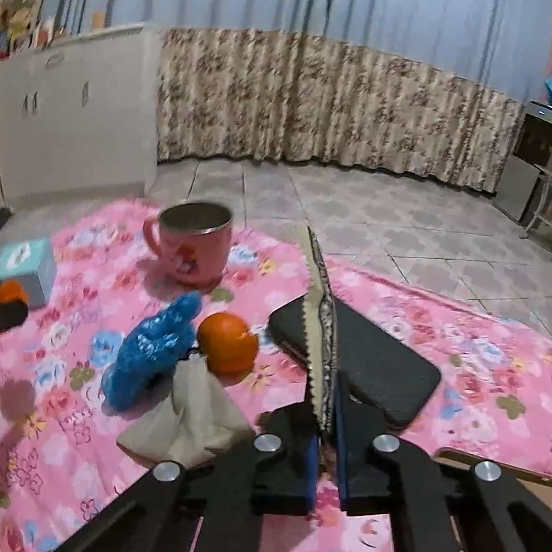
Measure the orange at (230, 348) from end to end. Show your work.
Real span: about 5.0 cm
Endpoints: (214, 314), (242, 372)
Span in the image = sqrt((242 - 214)^2 + (372 - 314)^2) = 64 px
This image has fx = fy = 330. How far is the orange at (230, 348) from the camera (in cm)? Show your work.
Distance = focal length * real span / span in the image = 330 * 5.0 / 64 = 25.8 cm
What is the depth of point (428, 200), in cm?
216.2
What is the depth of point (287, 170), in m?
2.11
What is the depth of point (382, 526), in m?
0.17
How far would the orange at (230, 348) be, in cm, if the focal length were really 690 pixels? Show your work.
Distance = focal length * real span / span in the image = 690 * 5.0 / 64 = 53.9 cm
